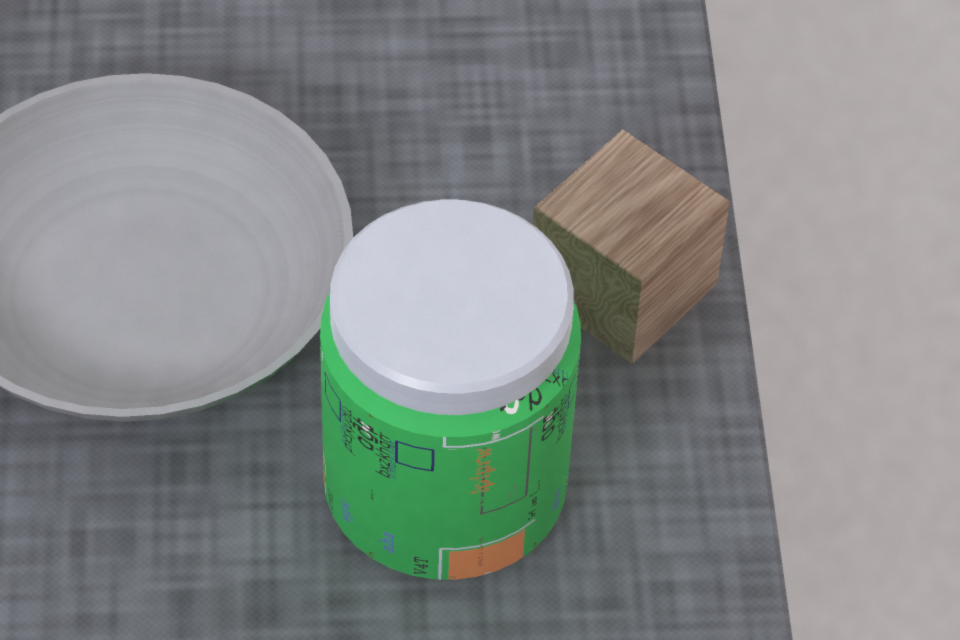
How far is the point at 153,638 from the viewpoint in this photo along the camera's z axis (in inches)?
36.77

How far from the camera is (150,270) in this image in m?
1.017

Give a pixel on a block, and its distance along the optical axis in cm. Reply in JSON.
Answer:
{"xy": [634, 242], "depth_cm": 97.6}

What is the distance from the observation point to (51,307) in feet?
3.300

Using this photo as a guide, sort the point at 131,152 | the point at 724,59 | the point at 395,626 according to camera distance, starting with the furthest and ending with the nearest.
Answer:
the point at 724,59 → the point at 131,152 → the point at 395,626

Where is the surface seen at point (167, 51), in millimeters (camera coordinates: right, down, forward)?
(-115, -98, 1082)

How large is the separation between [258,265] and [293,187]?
1.16 inches

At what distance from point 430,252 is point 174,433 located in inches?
5.32

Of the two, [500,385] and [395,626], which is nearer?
[500,385]

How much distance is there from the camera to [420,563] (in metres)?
0.937

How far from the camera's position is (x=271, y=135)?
1023mm

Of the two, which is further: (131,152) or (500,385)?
(131,152)

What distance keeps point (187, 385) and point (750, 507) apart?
19.1cm

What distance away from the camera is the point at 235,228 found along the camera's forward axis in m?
1.027

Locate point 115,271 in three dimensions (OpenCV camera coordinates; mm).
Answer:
(-125, -17, 1016)

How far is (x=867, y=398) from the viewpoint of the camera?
5.832 ft

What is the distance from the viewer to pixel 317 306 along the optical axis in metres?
0.984

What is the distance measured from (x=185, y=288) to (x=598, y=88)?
6.88 inches
